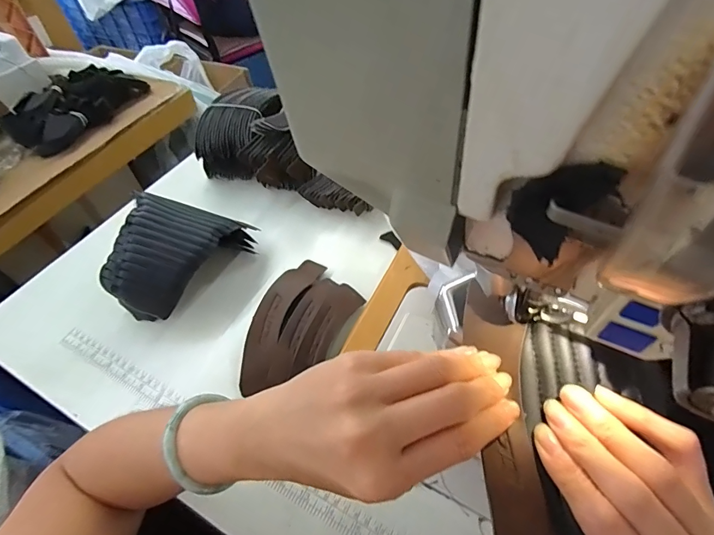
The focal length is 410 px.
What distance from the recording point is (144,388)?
1.410 feet

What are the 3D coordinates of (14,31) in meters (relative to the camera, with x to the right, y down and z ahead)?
(-0.606, -0.419, 0.730)

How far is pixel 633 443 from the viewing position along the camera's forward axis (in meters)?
0.182

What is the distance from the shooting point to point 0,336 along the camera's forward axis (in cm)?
48.0

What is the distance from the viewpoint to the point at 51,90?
66.6 centimetres

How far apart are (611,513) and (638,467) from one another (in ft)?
0.075

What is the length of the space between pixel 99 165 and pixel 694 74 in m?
0.781

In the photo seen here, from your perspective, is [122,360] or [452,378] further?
[122,360]

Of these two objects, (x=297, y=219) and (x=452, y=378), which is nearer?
(x=452, y=378)

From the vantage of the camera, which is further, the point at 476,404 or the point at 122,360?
the point at 122,360

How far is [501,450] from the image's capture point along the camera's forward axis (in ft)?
0.659

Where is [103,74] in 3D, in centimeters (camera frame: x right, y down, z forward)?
(-43.5, -33.1, 70.8)

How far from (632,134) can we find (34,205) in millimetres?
752

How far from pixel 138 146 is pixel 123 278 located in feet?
1.323

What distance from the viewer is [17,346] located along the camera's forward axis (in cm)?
47.1

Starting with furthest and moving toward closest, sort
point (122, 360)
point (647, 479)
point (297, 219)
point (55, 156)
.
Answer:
point (55, 156) > point (297, 219) > point (122, 360) > point (647, 479)

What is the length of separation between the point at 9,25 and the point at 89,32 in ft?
4.379

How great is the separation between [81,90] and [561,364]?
31.59 inches

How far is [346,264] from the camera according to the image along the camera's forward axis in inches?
20.27

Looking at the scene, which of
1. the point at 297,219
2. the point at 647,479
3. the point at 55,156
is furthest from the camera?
the point at 55,156

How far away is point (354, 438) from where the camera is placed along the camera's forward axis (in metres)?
0.170

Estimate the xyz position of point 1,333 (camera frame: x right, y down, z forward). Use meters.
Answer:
(-0.415, 0.077, 0.482)

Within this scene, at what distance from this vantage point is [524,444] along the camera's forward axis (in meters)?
0.205
